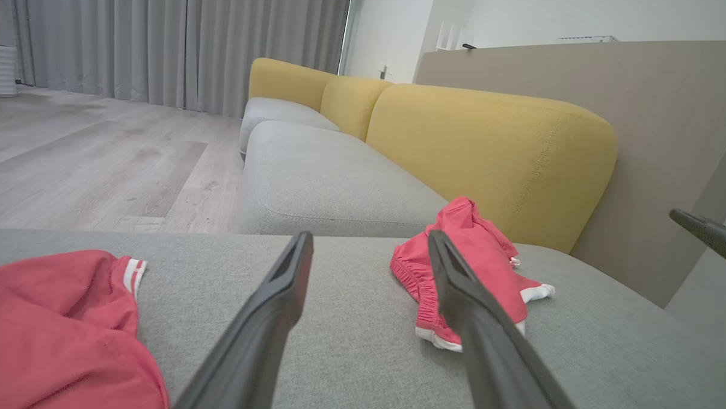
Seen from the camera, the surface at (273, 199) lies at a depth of 23.6 inches.
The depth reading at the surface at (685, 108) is 25.8 inches.
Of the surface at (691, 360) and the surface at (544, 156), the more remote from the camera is the surface at (544, 156).
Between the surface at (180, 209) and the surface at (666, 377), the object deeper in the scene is the surface at (180, 209).
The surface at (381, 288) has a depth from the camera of 12.6 inches.
